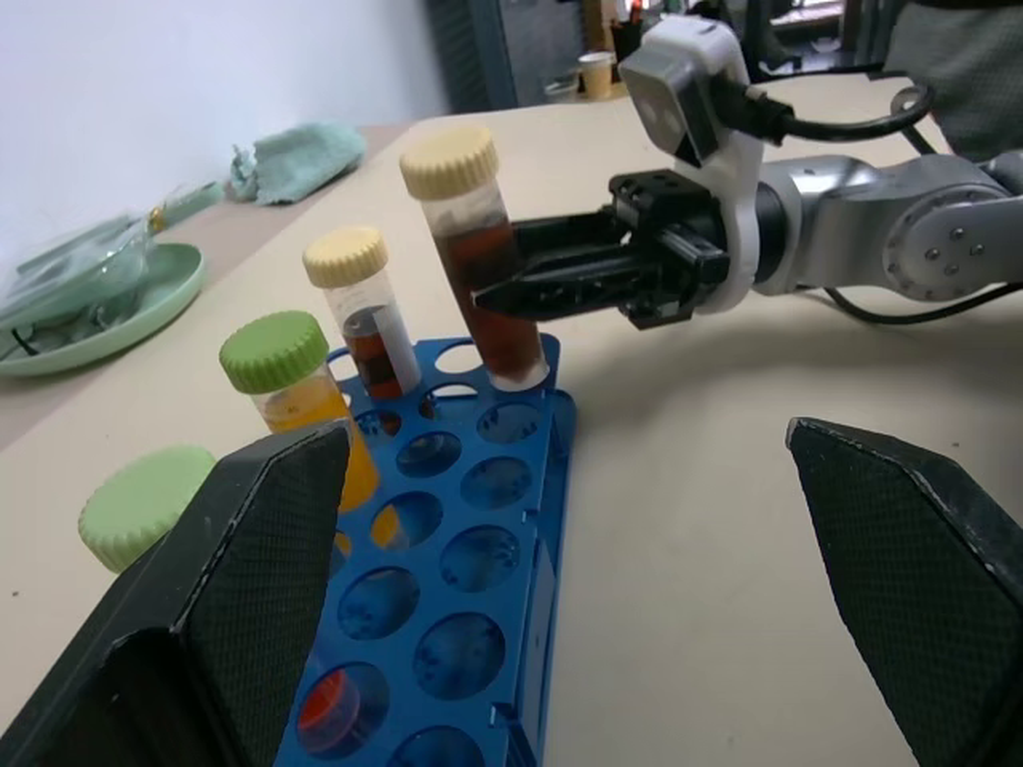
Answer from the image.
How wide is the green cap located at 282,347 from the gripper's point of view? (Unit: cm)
3.2
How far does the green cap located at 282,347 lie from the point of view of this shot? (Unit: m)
0.199
